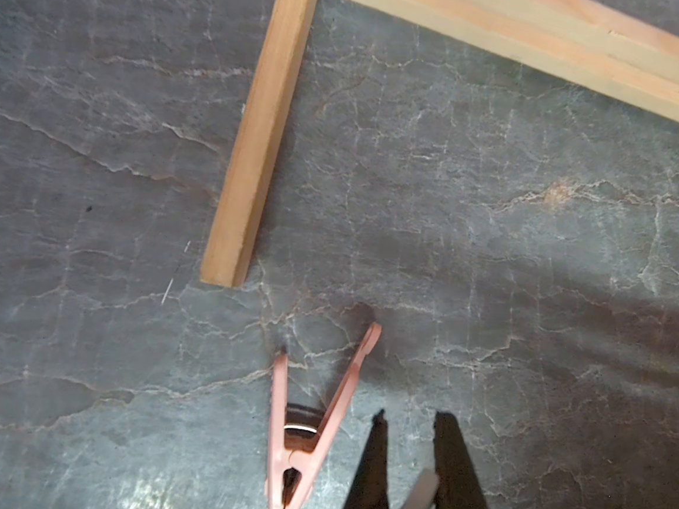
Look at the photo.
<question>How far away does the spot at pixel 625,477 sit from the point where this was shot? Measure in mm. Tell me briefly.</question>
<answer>Its depth is about 183 millimeters.</answer>
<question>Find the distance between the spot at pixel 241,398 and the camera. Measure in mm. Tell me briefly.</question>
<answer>Around 176 millimeters.</answer>
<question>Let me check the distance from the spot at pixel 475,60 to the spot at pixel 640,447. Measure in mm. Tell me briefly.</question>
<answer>The distance is about 201 millimeters.</answer>
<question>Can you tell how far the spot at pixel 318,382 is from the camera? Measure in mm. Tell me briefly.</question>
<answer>178 millimeters from the camera.</answer>
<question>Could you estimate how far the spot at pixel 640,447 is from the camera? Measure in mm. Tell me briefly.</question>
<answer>The spot at pixel 640,447 sits about 184 millimeters away.</answer>
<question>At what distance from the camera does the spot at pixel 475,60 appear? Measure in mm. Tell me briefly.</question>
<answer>It's about 183 millimeters away.</answer>
